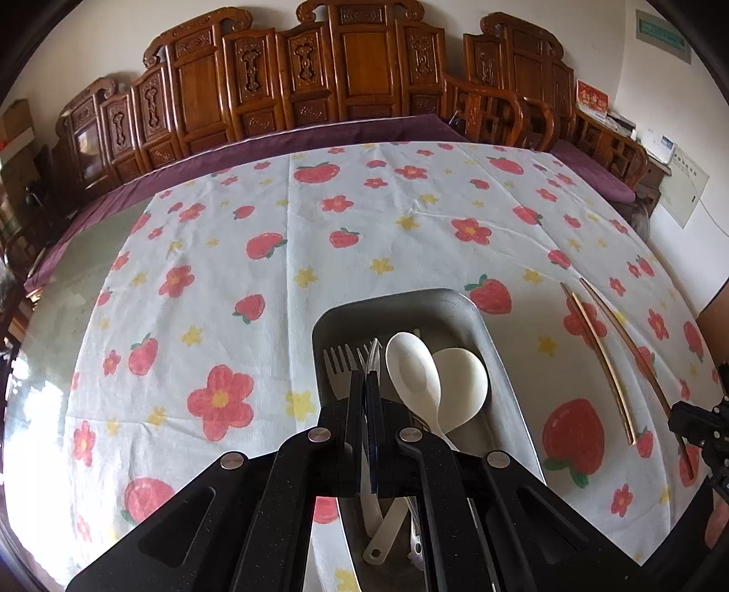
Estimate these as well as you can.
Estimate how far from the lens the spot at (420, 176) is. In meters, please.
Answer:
Approximately 0.423 m
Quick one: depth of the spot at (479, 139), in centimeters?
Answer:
Approximately 79.1 cm
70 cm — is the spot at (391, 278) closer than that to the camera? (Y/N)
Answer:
Y
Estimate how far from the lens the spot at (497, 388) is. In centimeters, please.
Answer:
Approximately 17.6 cm
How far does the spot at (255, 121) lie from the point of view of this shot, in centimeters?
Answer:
Approximately 90.3 cm
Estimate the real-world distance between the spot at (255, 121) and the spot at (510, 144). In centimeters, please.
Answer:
Approximately 96.5 cm
